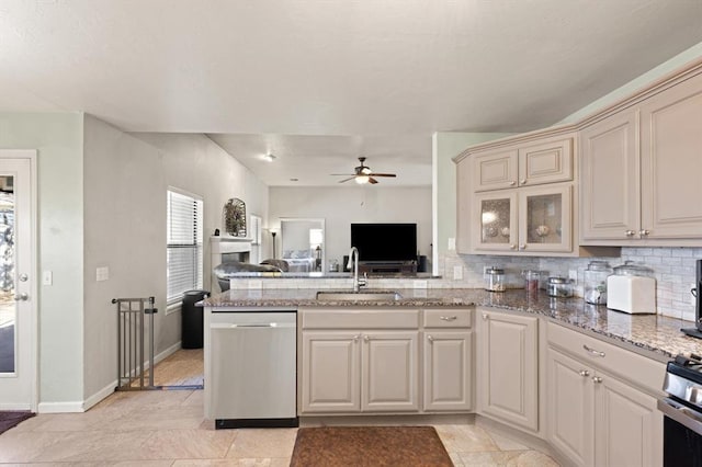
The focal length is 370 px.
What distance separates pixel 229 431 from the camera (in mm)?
2615

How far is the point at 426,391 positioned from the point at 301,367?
913mm

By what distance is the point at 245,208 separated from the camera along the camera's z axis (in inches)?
260

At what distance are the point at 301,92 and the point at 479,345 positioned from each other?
2.18 meters

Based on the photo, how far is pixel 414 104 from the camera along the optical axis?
277cm

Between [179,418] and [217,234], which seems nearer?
[179,418]

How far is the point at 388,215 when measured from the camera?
8.76 metres

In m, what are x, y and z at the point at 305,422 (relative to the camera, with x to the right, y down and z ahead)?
(-0.33, 1.38, 2.69)

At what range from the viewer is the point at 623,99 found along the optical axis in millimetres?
2006

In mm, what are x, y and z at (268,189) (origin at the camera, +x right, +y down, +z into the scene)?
(-1959, -1051, 8711)

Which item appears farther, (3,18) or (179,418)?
(179,418)

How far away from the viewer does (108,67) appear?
2.18 meters

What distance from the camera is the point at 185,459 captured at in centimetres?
229

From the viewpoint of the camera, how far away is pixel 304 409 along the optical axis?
8.64 ft

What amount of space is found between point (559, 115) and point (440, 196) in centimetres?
116

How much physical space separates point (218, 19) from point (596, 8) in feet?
5.63

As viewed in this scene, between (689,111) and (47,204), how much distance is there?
4109mm

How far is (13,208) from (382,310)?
298cm

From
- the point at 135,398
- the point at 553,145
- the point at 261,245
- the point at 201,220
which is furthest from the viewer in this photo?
the point at 261,245

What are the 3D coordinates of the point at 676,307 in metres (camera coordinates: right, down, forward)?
(1.86, 0.42, 2.10)

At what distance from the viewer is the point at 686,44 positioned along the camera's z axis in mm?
1982

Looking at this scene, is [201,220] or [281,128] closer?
[281,128]

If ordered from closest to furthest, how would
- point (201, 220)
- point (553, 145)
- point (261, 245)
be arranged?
point (553, 145)
point (201, 220)
point (261, 245)
